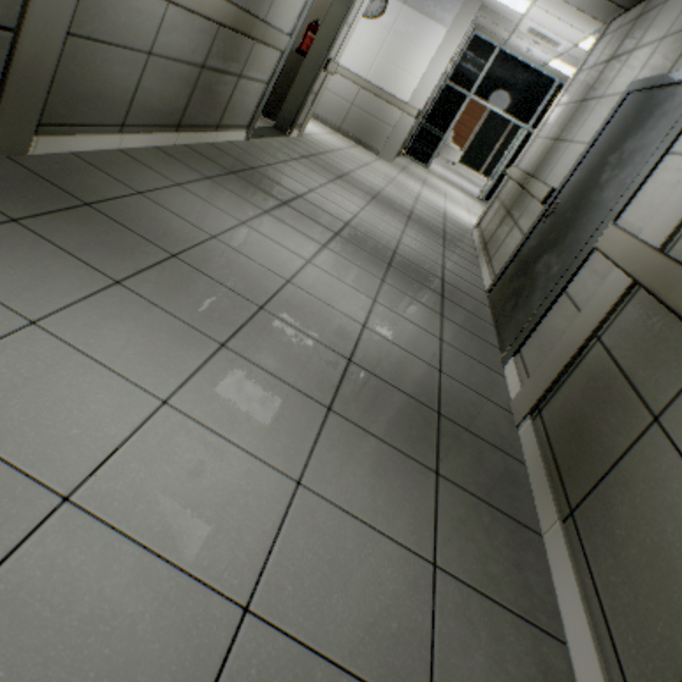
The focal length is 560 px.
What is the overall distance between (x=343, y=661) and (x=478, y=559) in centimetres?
75

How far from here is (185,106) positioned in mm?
4187

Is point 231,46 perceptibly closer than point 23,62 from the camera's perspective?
No

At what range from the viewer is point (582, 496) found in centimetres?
225

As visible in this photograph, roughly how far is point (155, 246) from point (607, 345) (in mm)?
2213

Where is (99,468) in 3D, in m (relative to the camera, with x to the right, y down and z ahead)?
(-0.63, 0.32, 1.48)

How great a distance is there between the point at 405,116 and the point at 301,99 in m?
4.11

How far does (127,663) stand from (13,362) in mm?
908

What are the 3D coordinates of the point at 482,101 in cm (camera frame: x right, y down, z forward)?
(342, -587, 1328)

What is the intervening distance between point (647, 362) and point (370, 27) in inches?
393

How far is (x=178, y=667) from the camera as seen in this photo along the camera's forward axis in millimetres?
1196

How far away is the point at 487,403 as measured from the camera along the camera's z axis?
10.5ft

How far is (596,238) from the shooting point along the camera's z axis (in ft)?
11.4

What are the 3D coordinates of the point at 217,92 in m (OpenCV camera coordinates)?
(-1.05, -2.12, 4.57)

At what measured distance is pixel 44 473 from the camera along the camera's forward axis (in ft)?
4.55

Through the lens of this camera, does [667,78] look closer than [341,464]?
No

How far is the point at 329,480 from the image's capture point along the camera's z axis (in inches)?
75.9

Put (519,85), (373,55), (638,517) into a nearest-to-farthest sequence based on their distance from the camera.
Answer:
1. (638,517)
2. (373,55)
3. (519,85)

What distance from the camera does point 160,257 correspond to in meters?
2.63

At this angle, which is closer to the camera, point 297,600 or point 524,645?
point 297,600

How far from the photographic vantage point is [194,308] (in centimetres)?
240

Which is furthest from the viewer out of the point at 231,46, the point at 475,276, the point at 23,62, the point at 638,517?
the point at 475,276

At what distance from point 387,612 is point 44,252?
1779mm
